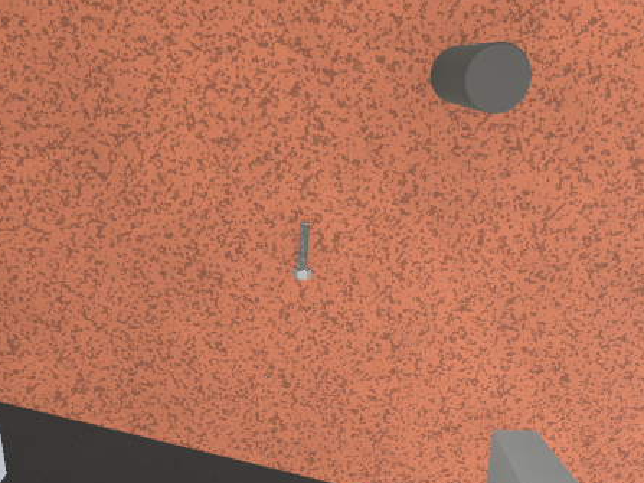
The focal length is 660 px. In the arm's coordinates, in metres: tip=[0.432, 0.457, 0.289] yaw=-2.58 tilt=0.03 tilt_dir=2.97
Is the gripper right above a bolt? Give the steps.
Bolt: at (303, 254)
Going straight down, the gripper lands at: (273, 191)
Offset right in the image ≈ 0.018 m
Offset up in the image ≈ -0.036 m
Image right, in the arm's axes = (cos(yaw), sin(yaw)) = (cos(-2.58), sin(-2.58)) = (-0.846, -0.533)
Image up, in the arm's axes = (-sin(yaw), cos(yaw)) = (0.533, -0.846)
Move = offset right · image right + offset up · image up = 0.018 · (-0.846, -0.533) + (-0.036) · (0.533, -0.846) = (-0.034, 0.021) m
Goal = tip + move = (0.432, 0.457) + (-0.034, 0.021) = (0.398, 0.478) m
Distance to move = √((-0.034)² + 0.021²) = 0.040 m
Lined up (within 0.02 m)? 0.040 ≥ 0.02, so no
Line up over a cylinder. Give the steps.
Cylinder: at (481, 75)
Going straight down, the gripper lands at: (273, 191)
Offset right in the image ≈ 0.094 m
Offset up in the image ≈ 0.066 m
Image right, in the arm's axes = (cos(yaw), sin(yaw)) = (cos(-2.58), sin(-2.58)) = (-0.846, -0.533)
Image up, in the arm's axes = (-sin(yaw), cos(yaw)) = (0.533, -0.846)
Move = offset right · image right + offset up · image up = 0.094 · (-0.846, -0.533) + 0.066 · (0.533, -0.846) = (-0.044, -0.106) m
Goal = tip + move = (0.432, 0.457) + (-0.044, -0.106) = (0.388, 0.351) m
Distance to move = √((-0.044)² + (-0.106)²) = 0.115 m
Already lined up (within 0.02 m)? 0.115 ≥ 0.02, so no
